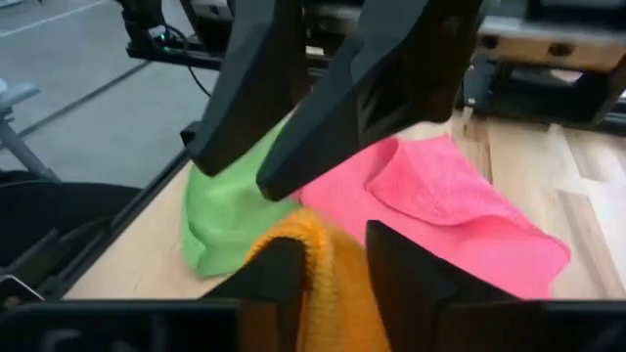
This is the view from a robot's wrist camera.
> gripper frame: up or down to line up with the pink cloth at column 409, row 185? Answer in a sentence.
In the end effector's frame, the vertical direction toward the pink cloth at column 409, row 185 is down.
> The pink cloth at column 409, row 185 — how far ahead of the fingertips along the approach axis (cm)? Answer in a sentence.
Measured along the approach axis, the fingertips are short of the pink cloth at column 409, row 185 by 17.6 cm.
